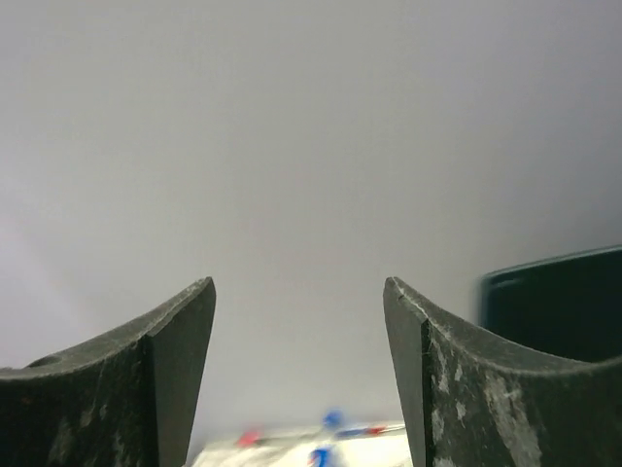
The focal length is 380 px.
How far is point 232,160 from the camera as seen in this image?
596 mm

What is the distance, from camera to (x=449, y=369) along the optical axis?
0.256ft

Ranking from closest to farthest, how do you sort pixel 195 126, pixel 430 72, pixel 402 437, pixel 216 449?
pixel 430 72
pixel 195 126
pixel 402 437
pixel 216 449

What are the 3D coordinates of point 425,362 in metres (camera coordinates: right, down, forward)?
(0.027, 0.031, 0.093)

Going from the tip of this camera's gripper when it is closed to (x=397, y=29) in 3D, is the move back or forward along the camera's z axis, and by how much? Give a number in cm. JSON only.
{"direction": "forward", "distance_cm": 30.2}

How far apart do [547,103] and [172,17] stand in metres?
0.49

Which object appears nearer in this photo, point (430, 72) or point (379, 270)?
point (430, 72)

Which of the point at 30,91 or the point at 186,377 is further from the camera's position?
the point at 30,91

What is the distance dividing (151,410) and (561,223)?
564mm

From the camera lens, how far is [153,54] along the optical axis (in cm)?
53.5

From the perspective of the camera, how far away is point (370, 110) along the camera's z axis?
0.51 metres

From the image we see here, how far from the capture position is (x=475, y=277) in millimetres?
584

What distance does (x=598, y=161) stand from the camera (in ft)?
1.52

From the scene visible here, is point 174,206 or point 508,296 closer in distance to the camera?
point 508,296

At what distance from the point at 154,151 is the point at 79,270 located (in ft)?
1.30

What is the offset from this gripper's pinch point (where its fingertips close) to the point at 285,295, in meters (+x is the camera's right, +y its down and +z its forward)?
(-0.048, 0.090, 0.559)

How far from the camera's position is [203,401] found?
0.96m

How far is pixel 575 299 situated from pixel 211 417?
884 millimetres

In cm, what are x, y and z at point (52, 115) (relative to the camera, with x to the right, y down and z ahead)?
(-43.6, -20.2, 62.9)

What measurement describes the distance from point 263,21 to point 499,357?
51.3cm

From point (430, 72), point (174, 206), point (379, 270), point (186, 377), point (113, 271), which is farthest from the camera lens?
point (113, 271)

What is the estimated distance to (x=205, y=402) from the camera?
3.154 ft

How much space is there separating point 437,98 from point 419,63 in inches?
1.94

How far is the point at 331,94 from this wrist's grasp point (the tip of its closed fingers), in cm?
41.6

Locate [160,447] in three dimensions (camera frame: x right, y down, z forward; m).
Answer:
(-0.038, 0.053, 0.095)

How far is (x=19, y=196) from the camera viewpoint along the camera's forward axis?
0.75 m

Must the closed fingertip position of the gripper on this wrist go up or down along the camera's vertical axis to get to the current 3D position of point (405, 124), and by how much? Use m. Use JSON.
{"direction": "up", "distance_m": 0.169}
